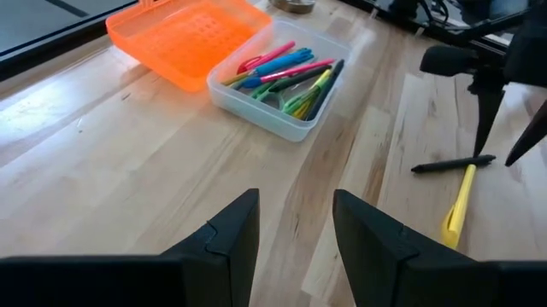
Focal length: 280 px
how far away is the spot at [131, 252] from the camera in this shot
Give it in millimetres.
About 210mm.
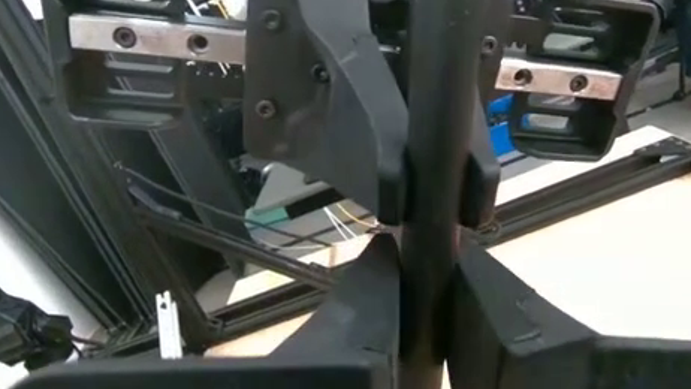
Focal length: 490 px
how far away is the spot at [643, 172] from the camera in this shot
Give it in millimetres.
About 617mm.
